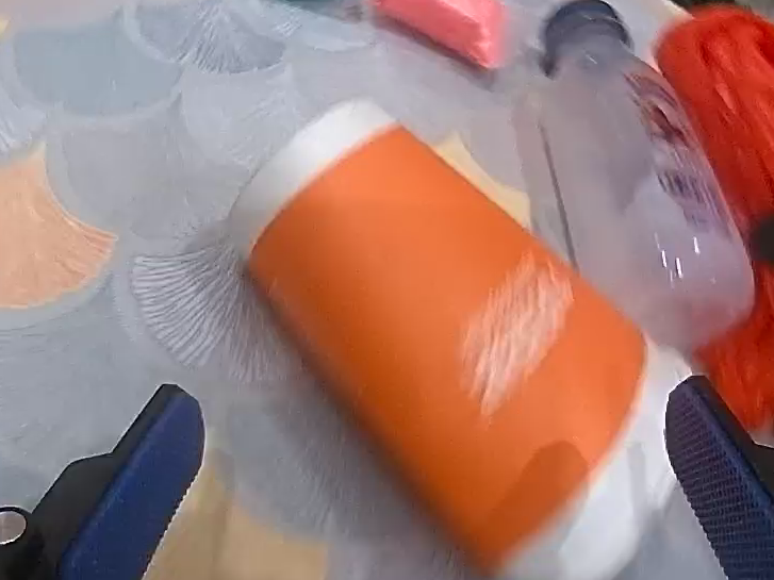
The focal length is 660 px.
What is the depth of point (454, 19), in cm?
26.8
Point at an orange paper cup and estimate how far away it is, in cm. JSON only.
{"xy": [504, 387], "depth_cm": 14.2}
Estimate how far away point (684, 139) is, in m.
0.22
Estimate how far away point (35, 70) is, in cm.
17.7
